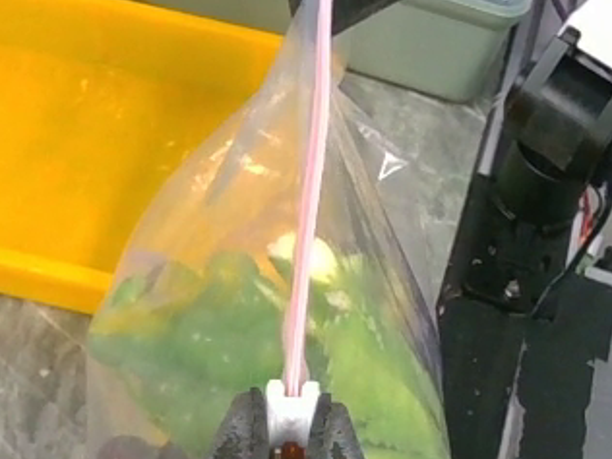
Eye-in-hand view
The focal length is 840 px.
the depth at the small white slider at (295, 413) (metres)?
Roughly 0.131 m.
How far apart, point to point, are the spot at pixel (179, 303) and the small white slider at (295, 413) (metres)?
Roughly 0.089 m.
So how far away from us is the spot at pixel (119, 239) in this picture (metres)?
Roughly 0.583 m.
